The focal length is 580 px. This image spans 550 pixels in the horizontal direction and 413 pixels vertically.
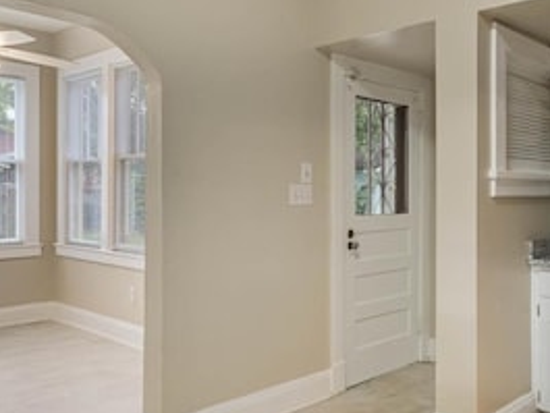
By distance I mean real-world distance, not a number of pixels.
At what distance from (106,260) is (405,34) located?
11.7ft

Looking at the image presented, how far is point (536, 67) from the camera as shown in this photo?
3.09m

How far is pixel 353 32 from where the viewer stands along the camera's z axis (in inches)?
133

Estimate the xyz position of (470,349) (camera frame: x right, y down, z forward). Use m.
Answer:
(0.98, 0.72, 2.80)

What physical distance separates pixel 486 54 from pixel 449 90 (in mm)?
258

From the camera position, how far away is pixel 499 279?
2.89 m

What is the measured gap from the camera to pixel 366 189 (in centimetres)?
403

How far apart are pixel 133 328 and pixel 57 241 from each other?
63.8 inches

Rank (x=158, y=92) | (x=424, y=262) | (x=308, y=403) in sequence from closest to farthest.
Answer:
(x=158, y=92) < (x=308, y=403) < (x=424, y=262)

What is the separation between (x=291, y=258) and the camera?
3585 mm

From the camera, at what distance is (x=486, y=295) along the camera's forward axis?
2.82 m

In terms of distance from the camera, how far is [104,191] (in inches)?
222

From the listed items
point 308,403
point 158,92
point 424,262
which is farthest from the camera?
point 424,262

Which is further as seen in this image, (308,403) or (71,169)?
(71,169)

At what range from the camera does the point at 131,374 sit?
456 centimetres

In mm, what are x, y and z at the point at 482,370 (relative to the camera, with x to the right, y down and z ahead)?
(1050, 826, 2804)

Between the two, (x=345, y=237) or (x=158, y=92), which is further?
(x=345, y=237)

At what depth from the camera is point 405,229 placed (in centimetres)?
422

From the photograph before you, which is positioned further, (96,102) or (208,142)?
(96,102)

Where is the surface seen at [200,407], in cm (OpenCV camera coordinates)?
(-35, 104, 320)

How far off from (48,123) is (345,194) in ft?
12.3

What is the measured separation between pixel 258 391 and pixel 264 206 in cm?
105

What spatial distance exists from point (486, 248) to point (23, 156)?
4946mm
